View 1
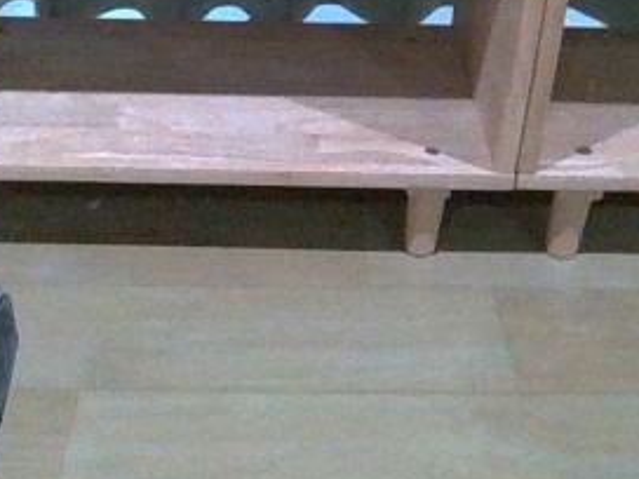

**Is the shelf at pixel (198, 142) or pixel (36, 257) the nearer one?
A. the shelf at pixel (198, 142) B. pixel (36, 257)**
A.

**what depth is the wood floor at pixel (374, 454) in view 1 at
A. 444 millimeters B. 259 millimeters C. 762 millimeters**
C.

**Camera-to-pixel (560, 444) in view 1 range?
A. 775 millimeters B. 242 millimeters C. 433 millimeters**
A.

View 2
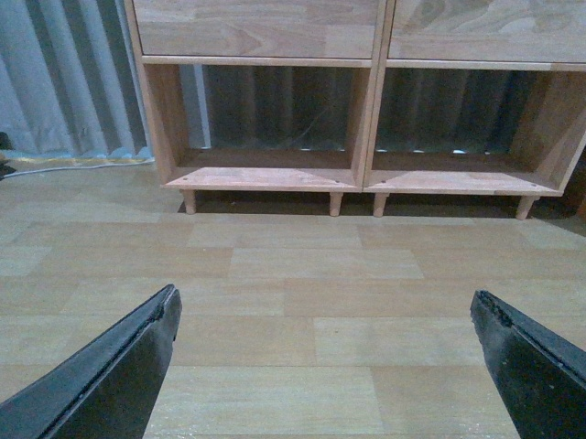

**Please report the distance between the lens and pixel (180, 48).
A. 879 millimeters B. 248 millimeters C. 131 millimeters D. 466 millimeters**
A.

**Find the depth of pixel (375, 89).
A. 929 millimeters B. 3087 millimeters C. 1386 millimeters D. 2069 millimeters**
A.

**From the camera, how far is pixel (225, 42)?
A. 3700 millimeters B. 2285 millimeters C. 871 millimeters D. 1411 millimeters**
C.

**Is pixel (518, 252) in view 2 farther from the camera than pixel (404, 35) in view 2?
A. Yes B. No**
A.

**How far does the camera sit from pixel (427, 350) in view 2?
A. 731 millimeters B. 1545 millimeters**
A.

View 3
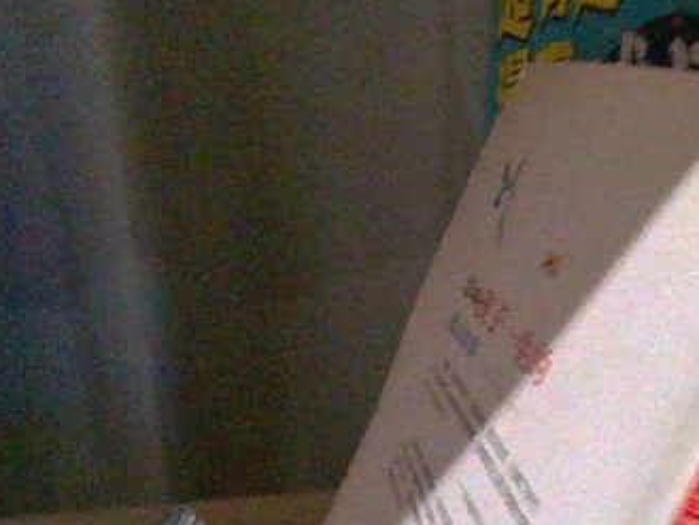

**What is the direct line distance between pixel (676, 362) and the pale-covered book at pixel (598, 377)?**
20 millimeters

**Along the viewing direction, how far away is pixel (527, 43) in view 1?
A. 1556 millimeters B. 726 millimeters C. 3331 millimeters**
B.

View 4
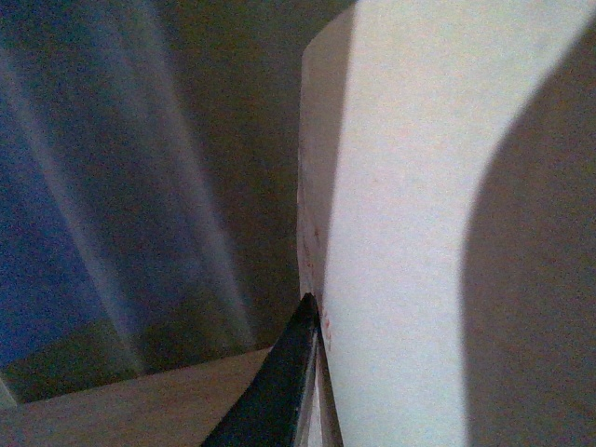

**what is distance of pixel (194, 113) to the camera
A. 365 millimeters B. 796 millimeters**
A.

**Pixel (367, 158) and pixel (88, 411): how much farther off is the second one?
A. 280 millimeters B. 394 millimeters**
A.

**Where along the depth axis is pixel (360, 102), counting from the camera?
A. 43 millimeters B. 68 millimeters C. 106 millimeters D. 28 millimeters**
B.

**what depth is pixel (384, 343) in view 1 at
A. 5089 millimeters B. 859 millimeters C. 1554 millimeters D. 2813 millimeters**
B.

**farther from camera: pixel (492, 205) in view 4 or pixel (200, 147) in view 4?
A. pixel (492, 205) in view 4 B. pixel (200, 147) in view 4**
B.

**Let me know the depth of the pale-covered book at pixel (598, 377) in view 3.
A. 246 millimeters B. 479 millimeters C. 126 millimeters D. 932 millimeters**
C.

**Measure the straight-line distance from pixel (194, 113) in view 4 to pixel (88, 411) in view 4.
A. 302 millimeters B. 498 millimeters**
A.

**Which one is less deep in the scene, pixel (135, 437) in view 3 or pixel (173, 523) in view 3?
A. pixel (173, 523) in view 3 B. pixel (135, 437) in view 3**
A.

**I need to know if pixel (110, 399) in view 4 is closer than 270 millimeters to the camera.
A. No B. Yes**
A.

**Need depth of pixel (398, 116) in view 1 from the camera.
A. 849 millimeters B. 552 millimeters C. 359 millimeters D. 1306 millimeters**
A.

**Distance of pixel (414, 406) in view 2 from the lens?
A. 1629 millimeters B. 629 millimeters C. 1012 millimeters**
B.

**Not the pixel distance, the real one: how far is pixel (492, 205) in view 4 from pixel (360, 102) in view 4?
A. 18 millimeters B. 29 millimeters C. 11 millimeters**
B.

